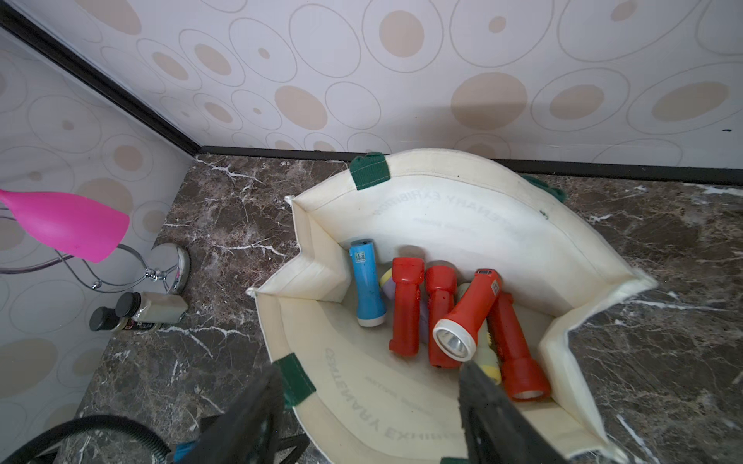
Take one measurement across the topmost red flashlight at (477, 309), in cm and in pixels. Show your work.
Real size: about 11.7 cm
Edges: (444, 353), (500, 281)
Size in pixels = sqrt((500 - 444)^2 + (353 - 281)^2) = 91 px
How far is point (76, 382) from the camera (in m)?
0.591
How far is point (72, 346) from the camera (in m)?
0.579
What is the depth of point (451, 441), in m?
0.217
